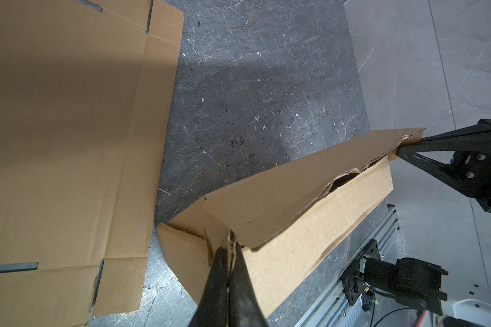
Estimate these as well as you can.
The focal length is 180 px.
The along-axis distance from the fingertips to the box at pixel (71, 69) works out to 16.5 cm.
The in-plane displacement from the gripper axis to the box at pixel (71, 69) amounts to 17.4 cm to the left and 7.5 cm up.
